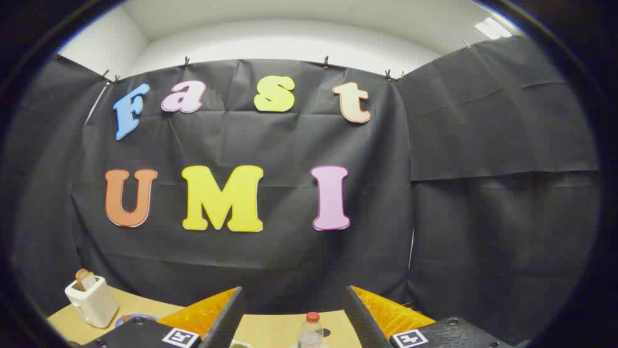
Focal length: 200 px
Taking depth into account, point (203, 245) and the tan wooden table located at (272, 334) are 17.9 inches apart.
Comparing point (211, 221) and the tan wooden table located at (272, 334), the more distant object is point (211, 221).
Depth-wise, of point (203, 245) and point (398, 116), the nearer is point (203, 245).
